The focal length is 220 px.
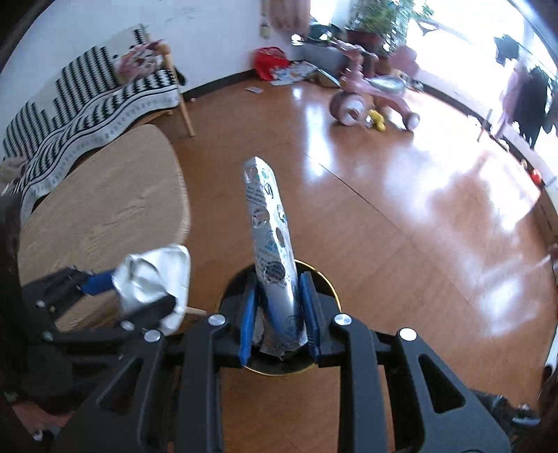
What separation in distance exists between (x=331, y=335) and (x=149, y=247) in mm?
280

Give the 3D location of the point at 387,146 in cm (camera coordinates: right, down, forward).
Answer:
(64.3, -48.9, 109.3)

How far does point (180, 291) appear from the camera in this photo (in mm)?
155

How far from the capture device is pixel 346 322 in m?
0.079

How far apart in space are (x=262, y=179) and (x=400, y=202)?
91.8cm

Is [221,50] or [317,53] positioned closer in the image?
[221,50]

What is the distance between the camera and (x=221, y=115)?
4.379 feet

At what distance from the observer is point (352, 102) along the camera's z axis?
3.443 ft

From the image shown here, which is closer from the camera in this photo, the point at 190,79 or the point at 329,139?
the point at 329,139

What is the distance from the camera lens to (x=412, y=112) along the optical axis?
1.098 meters

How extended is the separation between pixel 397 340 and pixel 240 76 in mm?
2322

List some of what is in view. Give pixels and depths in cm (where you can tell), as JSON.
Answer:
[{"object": "pink tricycle", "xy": [371, 91], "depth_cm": 100.5}, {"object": "striped sofa", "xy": [87, 101]}, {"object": "long silver snack wrapper", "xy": [269, 223], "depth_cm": 12.1}, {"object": "bin", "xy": [330, 286], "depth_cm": 41.6}, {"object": "paper ball", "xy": [153, 279], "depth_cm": 13.9}, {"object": "oval wooden table", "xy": [105, 202], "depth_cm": 32.4}]

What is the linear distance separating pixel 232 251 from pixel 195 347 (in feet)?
2.323

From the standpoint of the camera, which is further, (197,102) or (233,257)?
(197,102)

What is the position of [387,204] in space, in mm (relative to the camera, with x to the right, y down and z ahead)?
(470, -103, 853)

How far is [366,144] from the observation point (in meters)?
1.093

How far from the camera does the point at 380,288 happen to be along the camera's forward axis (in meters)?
0.661

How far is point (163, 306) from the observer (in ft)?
0.436
